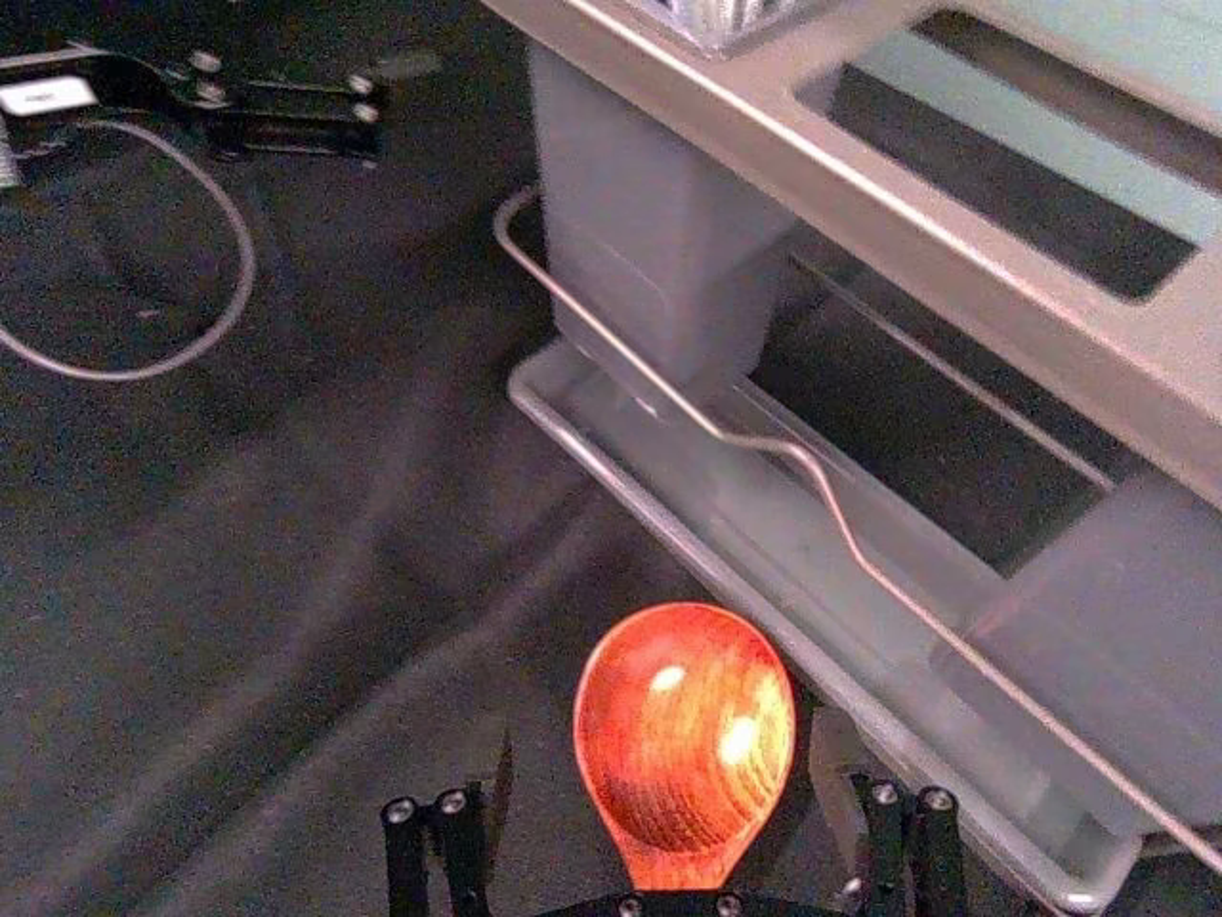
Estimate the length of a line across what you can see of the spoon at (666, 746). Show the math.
Actual span ≈ 5.9 cm
Endpoints: (575, 746), (793, 746)
Span in the image = 793 − 575 = 218 px
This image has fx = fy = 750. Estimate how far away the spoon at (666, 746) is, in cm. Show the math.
Distance from the camera = focal length × actual span / span in the image = 750 × 5.9 / 218 = 20.3 cm
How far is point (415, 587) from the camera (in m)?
0.250
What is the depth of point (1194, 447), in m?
0.095
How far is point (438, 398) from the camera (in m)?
0.289
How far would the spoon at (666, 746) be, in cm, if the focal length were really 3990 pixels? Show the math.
Distance from the camera = focal length × actual span / span in the image = 3990 × 5.9 / 218 = 108.0 cm
